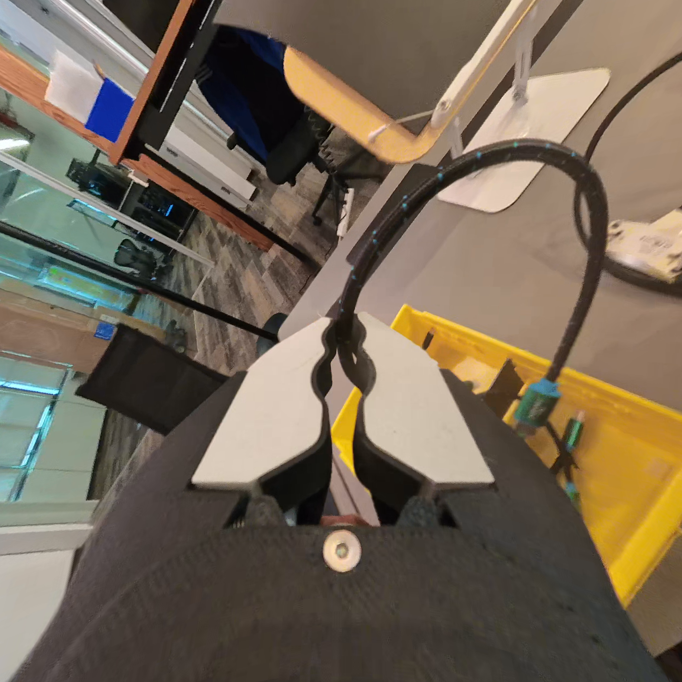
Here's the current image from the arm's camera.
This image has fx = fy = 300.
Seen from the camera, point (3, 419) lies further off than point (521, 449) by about 434 centimetres.
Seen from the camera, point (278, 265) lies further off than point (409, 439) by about 257 centimetres.
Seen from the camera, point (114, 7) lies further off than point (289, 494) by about 110 centimetres.
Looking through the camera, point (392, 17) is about 37 centimetres away.
